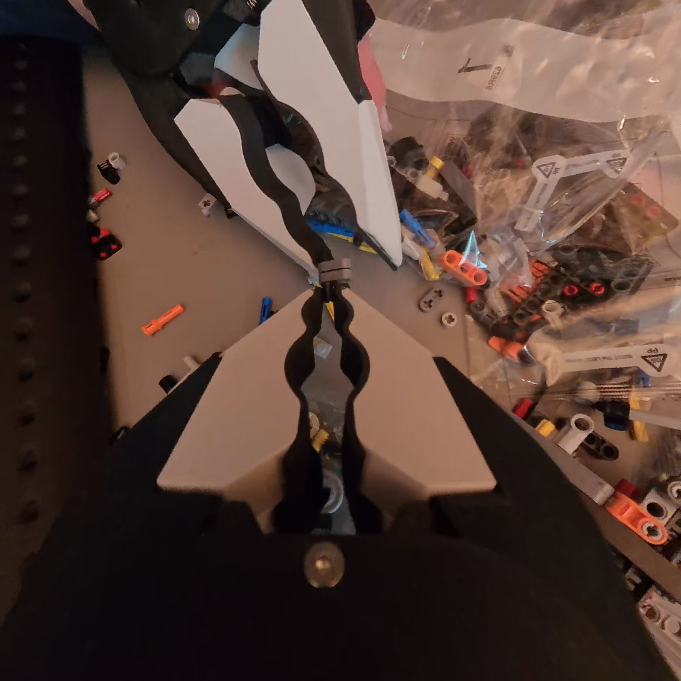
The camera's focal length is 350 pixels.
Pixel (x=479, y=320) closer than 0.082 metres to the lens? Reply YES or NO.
NO
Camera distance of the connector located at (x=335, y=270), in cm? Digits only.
14.8
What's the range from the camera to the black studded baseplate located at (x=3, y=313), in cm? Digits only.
17.8
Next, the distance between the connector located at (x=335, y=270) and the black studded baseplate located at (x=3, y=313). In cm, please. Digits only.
18.0
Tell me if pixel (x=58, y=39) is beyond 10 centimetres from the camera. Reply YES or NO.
YES
